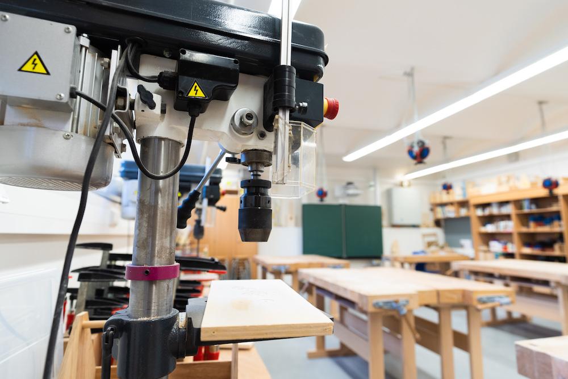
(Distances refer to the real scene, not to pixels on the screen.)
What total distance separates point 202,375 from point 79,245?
644 millimetres

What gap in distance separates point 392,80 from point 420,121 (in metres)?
0.99

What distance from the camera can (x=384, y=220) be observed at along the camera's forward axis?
24.0 ft

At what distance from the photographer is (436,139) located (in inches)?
236

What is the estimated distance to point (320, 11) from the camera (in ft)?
8.30

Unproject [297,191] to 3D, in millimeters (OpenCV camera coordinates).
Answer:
(32, 5, 694)

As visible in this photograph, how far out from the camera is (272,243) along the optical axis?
20.9 ft

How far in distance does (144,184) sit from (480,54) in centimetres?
368

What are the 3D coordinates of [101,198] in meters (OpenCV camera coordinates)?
(-1.26, 0.06, 2.07)

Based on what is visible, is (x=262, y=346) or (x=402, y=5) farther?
(x=262, y=346)

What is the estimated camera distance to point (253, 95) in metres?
0.58

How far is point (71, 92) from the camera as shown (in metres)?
0.43

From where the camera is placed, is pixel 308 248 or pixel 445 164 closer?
pixel 445 164

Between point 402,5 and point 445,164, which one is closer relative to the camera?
point 402,5

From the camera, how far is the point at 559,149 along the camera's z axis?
210 inches

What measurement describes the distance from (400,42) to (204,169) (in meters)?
2.35

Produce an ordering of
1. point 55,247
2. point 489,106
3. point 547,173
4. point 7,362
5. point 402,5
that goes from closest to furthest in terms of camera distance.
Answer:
point 7,362 < point 55,247 < point 402,5 < point 489,106 < point 547,173

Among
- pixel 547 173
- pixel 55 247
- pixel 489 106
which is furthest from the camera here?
pixel 547 173

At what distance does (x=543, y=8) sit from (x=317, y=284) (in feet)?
10.3

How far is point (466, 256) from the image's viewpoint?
6145mm

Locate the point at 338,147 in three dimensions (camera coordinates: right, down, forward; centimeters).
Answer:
(109, -85, 602)

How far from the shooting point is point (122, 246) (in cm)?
300

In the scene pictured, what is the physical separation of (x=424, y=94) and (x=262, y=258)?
3.15 meters
